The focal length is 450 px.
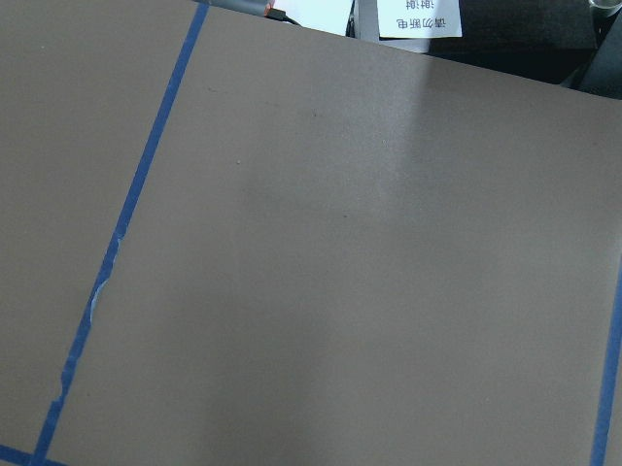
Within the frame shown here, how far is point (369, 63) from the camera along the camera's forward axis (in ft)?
1.302

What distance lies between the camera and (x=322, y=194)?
37.5 cm

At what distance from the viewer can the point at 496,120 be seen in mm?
386

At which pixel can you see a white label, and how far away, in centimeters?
[418,19], 43.5 centimeters

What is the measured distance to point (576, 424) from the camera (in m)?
0.339

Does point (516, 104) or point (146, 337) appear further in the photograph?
point (516, 104)

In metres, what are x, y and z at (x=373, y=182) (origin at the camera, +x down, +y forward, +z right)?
(-0.042, 0.377, 0.052)

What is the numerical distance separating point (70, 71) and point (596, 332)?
493 mm

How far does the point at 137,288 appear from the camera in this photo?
1.186ft

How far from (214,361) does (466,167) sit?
25.9 centimetres

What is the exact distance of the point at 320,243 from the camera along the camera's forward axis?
0.367 meters

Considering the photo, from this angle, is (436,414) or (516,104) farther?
(516,104)

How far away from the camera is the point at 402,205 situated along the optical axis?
1.223ft

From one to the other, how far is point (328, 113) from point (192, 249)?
16.3 cm

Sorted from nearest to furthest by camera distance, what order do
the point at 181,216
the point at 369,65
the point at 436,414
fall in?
the point at 436,414
the point at 181,216
the point at 369,65

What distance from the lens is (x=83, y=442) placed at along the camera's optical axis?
340mm

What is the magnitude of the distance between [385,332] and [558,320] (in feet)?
0.449

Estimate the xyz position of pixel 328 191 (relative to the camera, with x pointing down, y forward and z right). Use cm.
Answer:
(-3.3, 37.5, 1.4)
